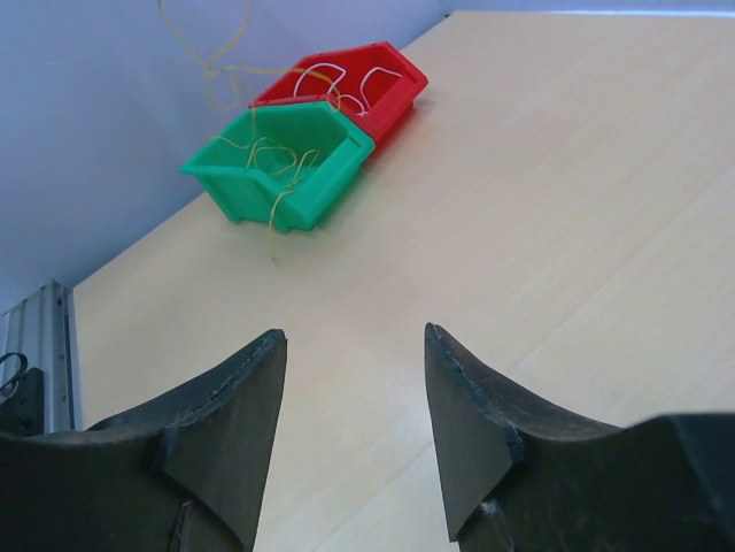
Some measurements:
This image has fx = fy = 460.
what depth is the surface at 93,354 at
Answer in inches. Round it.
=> Around 19 in.
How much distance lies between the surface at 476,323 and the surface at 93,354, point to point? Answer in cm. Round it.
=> Around 41 cm.
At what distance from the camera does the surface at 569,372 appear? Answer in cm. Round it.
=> Around 26 cm.
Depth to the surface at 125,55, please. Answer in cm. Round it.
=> Around 56 cm.
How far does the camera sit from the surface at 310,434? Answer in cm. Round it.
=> Around 31 cm.
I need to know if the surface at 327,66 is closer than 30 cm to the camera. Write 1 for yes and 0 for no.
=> 0
